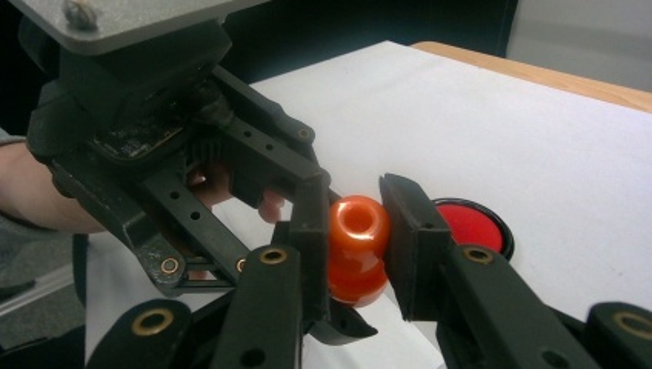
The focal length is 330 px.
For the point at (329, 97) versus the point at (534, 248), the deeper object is the point at (329, 97).
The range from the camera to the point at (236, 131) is 13 cm.
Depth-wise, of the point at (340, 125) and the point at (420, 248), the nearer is the point at (420, 248).
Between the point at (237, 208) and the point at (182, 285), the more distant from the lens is the point at (237, 208).
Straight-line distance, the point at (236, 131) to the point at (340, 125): 25 cm.
